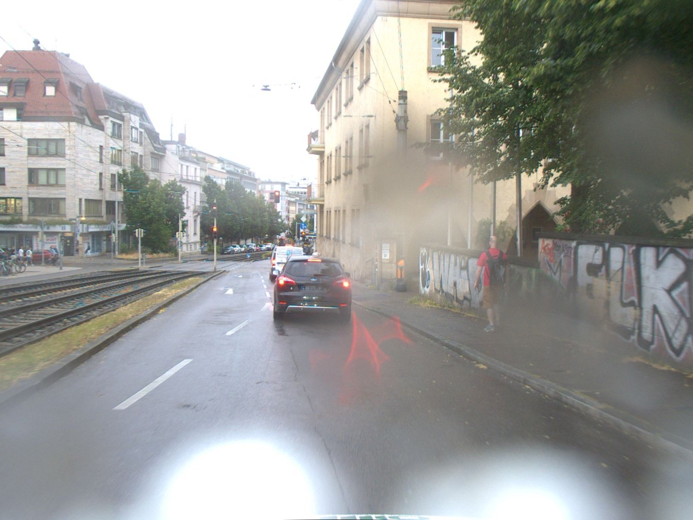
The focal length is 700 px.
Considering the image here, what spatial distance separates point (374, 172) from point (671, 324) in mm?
22809

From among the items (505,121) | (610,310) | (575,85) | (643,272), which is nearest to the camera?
(575,85)

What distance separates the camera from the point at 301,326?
1561 cm

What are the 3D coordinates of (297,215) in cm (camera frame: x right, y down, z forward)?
(-413, -360, 5917)

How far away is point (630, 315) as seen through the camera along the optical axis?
10.2m

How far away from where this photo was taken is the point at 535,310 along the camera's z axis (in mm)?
13481

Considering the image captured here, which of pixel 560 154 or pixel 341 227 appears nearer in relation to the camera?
pixel 560 154

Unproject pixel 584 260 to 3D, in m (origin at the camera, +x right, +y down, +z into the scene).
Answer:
(3.93, 0.01, 11.60)

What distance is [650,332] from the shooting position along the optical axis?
9690mm

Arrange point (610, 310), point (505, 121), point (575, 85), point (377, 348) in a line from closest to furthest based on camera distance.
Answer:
point (575, 85) < point (610, 310) < point (377, 348) < point (505, 121)

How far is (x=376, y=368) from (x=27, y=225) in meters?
77.3

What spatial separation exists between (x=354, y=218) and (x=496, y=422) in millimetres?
31546

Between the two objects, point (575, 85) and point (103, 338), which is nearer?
point (575, 85)

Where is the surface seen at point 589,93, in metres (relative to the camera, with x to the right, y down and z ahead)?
(3.18, -2.08, 9.17)

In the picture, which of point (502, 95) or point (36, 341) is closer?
point (36, 341)

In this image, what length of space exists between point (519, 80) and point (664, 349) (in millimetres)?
3904

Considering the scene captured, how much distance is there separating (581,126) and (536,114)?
2.84m

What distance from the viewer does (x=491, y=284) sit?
1351cm

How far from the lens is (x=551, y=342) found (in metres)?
12.4

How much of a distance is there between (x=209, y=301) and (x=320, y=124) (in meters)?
37.0

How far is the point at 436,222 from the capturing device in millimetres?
34863

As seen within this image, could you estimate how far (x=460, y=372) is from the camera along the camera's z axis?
10.3 metres

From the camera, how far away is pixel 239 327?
1527 centimetres
